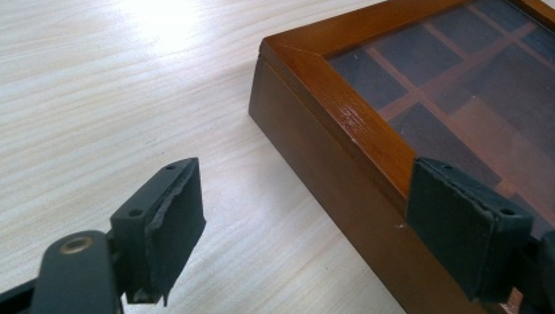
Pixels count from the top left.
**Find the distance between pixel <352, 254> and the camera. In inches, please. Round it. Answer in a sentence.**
It's roughly 6 in from the lens.

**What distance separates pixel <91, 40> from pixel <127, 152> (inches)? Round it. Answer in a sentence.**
That's roughly 4 in.

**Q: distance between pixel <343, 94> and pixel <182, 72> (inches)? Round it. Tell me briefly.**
Around 5 in, point to point.

